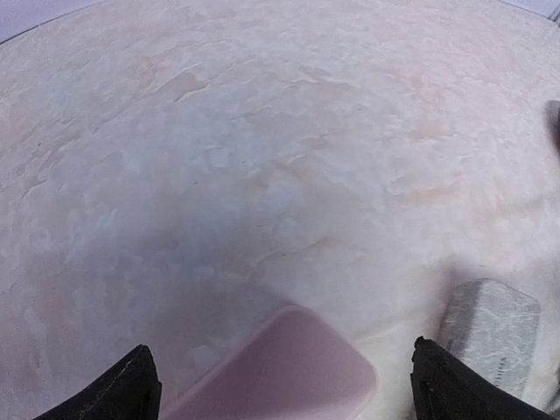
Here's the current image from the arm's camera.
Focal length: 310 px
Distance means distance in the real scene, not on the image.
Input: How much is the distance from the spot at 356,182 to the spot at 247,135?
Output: 8.5 cm
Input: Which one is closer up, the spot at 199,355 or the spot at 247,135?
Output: the spot at 199,355
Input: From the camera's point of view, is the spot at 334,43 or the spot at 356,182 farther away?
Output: the spot at 334,43
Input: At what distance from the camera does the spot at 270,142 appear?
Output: 21.7 cm
